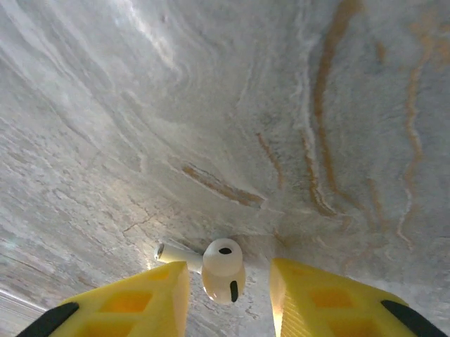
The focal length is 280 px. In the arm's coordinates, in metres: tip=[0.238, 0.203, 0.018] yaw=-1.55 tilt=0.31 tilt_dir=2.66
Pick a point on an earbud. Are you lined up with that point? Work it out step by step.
Earbud: at (223, 270)
Going straight down, the gripper lands at: (229, 272)
Gap right in the picture ≈ -0.002 m
Gap up in the picture ≈ 0.002 m
Picture right, in the arm's axes = (cos(yaw), sin(yaw)) = (cos(-1.55), sin(-1.55)) = (0.021, -1.000)
Picture up, in the arm's axes = (-sin(yaw), cos(yaw)) = (1.000, 0.021)
Move = gap right * picture right + gap up * picture up = -0.002 * (0.021, -1.000) + 0.002 * (1.000, 0.021) = (0.002, 0.002) m
Target = tip + move = (0.238, 0.203) + (0.002, 0.002) = (0.240, 0.205) m
Distance to move = sqrt(0.002^2 + 0.002^2) = 0.003 m
Lined up (within 0.02 m)? 0.003 < 0.02, so yes
